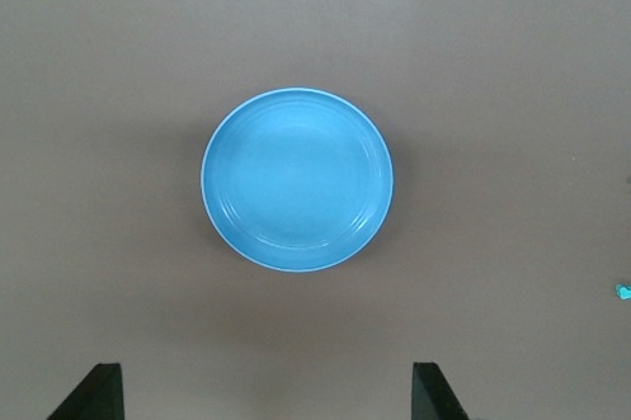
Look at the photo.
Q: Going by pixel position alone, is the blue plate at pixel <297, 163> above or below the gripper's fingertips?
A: Above.
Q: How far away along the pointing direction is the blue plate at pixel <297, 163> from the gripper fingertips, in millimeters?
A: 363 mm.
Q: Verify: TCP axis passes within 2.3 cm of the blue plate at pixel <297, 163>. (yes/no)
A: no
